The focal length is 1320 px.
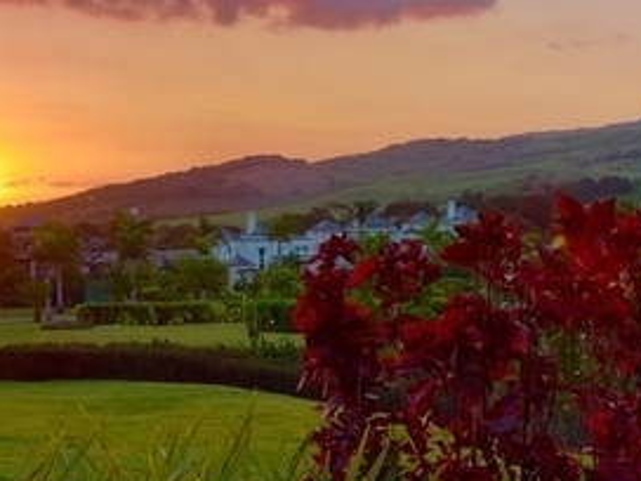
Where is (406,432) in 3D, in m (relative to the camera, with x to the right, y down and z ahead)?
(0.22, 0.48, 3.41)

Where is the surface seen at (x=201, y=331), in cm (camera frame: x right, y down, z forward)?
(-179, 136, 1997)

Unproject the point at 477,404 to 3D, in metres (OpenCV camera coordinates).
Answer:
(0.36, 0.38, 3.16)

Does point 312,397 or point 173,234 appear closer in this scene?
point 312,397

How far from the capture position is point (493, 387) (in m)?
3.35

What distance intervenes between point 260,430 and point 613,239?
6.64 m

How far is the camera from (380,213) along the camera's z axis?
177 ft

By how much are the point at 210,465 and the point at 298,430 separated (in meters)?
6.91

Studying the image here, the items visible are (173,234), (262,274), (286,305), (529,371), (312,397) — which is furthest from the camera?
(173,234)

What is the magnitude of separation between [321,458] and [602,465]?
2.22ft

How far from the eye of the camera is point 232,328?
20.4m

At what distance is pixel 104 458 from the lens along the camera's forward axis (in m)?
2.76

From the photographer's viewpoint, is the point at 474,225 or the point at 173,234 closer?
the point at 474,225

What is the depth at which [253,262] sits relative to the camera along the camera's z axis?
47.3 metres

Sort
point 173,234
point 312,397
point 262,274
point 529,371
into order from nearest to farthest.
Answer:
point 529,371, point 312,397, point 262,274, point 173,234

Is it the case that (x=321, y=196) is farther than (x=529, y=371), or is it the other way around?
(x=321, y=196)

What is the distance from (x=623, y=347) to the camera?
11.0ft

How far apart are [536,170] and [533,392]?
72945 millimetres

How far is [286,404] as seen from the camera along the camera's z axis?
453 inches

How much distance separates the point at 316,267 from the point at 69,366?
34.7 feet

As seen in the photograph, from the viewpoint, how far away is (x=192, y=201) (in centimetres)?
5297

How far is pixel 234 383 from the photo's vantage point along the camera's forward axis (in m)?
13.2

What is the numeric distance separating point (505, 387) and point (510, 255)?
35 centimetres
